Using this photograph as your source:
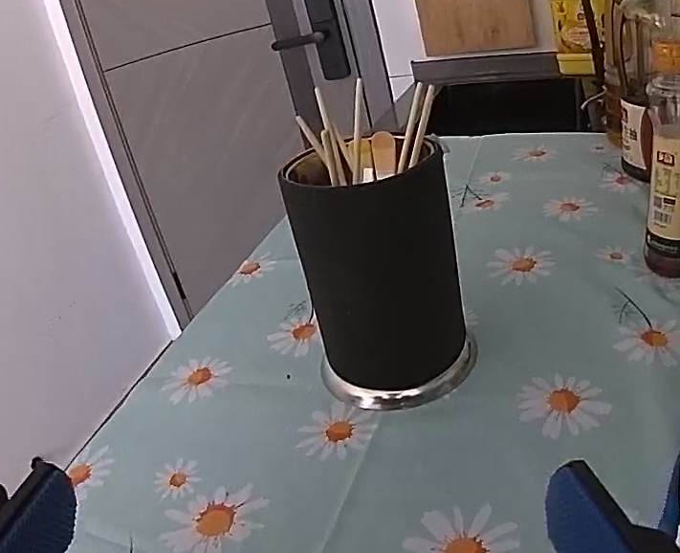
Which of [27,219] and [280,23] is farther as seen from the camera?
[27,219]

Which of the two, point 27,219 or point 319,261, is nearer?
point 319,261

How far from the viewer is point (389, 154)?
0.406 meters

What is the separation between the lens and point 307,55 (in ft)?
4.622

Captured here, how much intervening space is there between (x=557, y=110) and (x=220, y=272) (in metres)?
1.170

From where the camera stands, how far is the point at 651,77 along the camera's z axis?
16.06 inches

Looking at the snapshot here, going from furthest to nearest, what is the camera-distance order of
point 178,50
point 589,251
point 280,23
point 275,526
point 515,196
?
point 178,50, point 280,23, point 515,196, point 589,251, point 275,526

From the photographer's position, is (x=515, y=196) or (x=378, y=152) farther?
(x=515, y=196)

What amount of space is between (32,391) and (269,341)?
1345 millimetres

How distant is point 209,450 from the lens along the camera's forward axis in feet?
1.318

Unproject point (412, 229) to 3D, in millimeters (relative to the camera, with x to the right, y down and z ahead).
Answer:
(44, -29, 353)

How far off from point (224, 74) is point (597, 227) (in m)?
1.219

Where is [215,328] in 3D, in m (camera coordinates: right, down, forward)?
(-0.117, 0.049, 0.544)

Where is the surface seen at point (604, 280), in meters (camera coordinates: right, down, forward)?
(0.232, 0.002, 0.479)

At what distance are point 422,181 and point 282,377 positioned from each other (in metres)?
0.202

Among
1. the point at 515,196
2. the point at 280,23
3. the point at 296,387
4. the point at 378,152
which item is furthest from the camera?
the point at 280,23

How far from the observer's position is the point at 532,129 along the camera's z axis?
1.218 meters

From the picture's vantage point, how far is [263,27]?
140.6 cm

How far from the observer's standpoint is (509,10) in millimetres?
1156

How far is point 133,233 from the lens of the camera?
6.287 ft

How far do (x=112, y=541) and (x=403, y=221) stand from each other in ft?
0.915

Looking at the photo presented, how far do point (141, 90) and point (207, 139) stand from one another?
10.12 inches

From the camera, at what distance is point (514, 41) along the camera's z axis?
119.1cm
